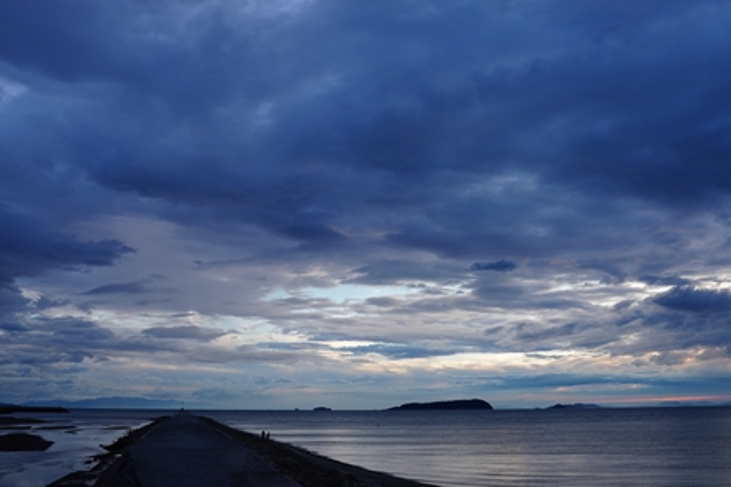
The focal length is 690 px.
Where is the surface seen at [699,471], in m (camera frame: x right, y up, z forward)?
(17.32, -11.88, 35.64)

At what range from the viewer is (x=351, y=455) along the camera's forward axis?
51489mm

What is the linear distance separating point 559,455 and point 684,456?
323 inches

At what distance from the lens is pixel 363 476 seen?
30306 mm

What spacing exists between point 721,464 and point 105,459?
3393 cm

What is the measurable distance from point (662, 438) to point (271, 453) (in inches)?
2158

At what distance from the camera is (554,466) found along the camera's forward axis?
129 ft

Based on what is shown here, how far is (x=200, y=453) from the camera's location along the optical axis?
23.1m

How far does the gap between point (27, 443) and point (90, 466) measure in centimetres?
1782

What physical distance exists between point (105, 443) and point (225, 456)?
111ft

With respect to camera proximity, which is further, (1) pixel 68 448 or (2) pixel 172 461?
(1) pixel 68 448

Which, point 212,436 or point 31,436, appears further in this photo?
point 31,436

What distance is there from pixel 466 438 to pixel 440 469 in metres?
41.0

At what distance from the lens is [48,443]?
47.7 m

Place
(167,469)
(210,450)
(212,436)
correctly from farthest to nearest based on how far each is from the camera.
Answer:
(212,436)
(210,450)
(167,469)

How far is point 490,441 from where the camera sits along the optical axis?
68.9 metres

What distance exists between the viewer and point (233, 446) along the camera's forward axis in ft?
86.1

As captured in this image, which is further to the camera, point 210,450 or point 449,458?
point 449,458

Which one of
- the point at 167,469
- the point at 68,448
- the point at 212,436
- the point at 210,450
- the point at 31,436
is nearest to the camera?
the point at 167,469

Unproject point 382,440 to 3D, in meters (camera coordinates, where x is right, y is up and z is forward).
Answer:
(1.93, -21.81, 76.48)

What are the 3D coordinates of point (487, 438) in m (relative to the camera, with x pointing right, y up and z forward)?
(13.48, -21.62, 76.17)

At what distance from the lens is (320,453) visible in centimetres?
5110

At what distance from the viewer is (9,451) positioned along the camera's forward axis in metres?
38.6
